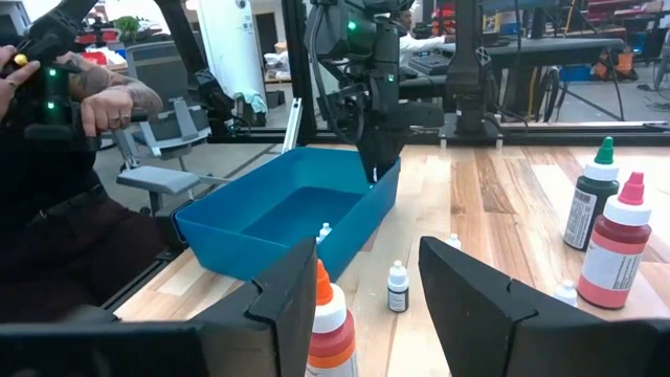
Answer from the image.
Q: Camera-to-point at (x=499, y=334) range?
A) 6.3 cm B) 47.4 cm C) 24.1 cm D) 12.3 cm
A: A)
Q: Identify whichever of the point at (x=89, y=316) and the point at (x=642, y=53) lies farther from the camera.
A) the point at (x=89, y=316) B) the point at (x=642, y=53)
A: B)
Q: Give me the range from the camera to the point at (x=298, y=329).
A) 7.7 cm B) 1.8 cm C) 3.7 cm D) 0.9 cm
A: A)
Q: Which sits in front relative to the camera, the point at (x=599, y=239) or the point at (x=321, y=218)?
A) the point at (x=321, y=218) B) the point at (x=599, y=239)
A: B)
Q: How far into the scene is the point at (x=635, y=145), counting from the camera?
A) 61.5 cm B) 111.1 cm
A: A)
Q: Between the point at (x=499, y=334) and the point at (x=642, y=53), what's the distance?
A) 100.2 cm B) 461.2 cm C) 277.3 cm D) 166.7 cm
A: B)
